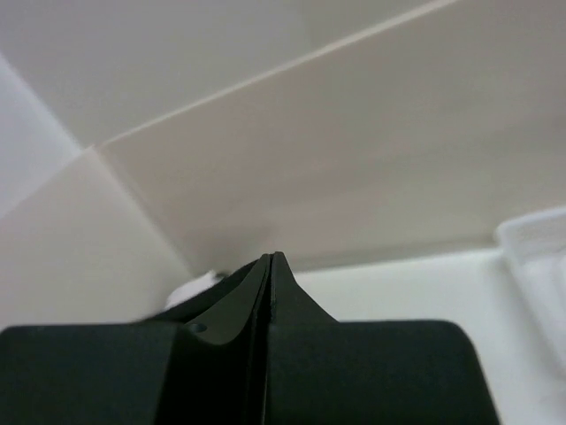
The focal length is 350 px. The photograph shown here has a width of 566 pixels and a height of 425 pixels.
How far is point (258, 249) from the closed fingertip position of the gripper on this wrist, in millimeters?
928

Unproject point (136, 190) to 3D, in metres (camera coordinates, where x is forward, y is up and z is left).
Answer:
(1.032, 0.074, 0.440)

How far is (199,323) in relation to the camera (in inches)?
3.07

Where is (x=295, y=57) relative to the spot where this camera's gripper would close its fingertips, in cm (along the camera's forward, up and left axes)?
(51.8, 32.4, -2.7)

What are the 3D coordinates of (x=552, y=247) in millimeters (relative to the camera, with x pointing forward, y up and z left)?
(710, -66, -554)

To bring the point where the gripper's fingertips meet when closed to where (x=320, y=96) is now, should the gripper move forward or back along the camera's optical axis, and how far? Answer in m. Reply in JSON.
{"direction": "forward", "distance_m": 0.547}

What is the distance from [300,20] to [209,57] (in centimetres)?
20.5

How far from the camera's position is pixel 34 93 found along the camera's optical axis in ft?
2.93

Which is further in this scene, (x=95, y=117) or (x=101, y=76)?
(x=95, y=117)

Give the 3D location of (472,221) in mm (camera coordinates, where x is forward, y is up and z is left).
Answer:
(804, -14, -438)

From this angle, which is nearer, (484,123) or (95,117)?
(484,123)

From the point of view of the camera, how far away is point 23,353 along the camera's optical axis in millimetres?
33

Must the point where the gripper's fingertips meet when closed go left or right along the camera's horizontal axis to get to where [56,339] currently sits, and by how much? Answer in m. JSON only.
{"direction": "left", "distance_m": 0.017}

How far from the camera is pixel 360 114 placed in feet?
2.30

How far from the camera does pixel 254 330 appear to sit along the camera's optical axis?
7.5 cm

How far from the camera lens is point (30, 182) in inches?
33.06

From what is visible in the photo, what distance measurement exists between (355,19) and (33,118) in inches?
32.36

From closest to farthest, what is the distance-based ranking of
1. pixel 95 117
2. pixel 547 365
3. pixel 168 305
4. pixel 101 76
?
pixel 547 365 → pixel 101 76 → pixel 95 117 → pixel 168 305

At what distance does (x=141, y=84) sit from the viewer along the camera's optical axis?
0.80 m

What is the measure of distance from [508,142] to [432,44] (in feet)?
0.81

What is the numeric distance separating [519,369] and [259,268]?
2.226 feet

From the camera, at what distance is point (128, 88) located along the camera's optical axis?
812mm

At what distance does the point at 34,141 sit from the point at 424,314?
40.49 inches

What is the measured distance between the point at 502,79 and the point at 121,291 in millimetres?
1015

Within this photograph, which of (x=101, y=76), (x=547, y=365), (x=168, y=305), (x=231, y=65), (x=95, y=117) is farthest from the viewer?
(x=168, y=305)

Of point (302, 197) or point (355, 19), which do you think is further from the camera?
point (302, 197)

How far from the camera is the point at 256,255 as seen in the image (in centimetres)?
109.3
